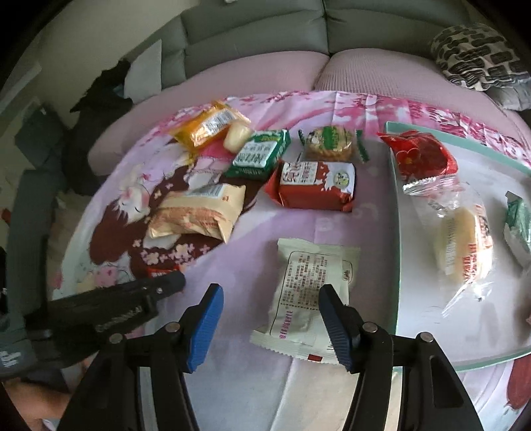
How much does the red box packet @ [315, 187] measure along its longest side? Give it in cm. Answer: 7.5 cm
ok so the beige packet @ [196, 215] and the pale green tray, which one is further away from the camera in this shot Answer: the beige packet
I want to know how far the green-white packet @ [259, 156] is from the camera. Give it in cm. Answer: 19.9 cm
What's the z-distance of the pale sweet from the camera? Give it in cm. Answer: 23.5 cm
